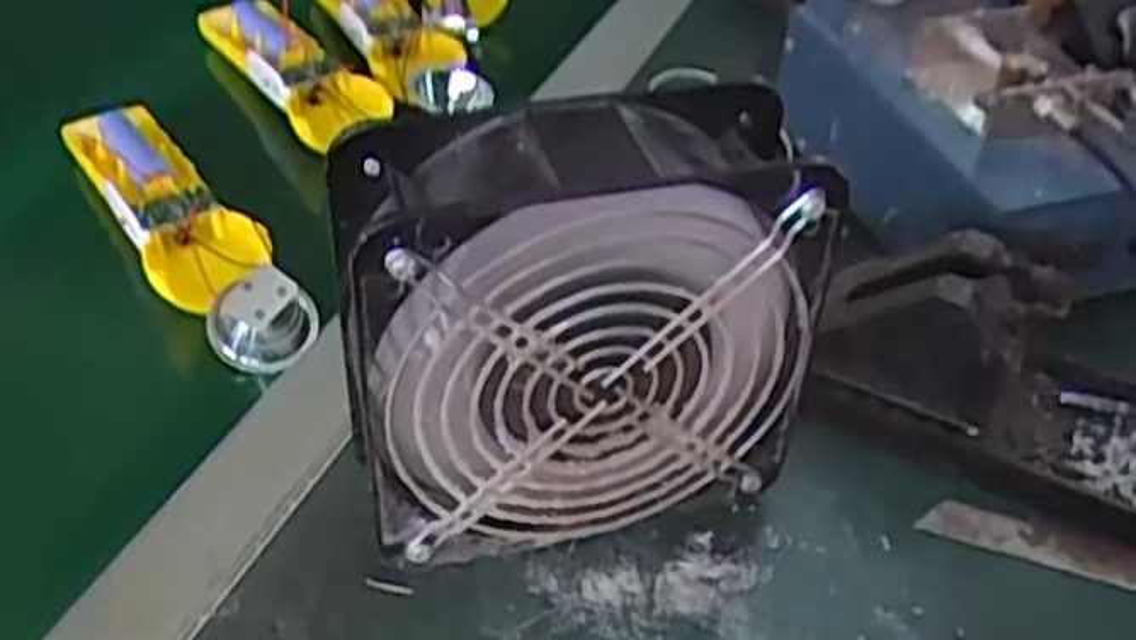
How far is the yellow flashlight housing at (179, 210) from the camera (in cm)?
54.3
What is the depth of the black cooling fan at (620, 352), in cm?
38.9
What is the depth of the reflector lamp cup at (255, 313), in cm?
48.7
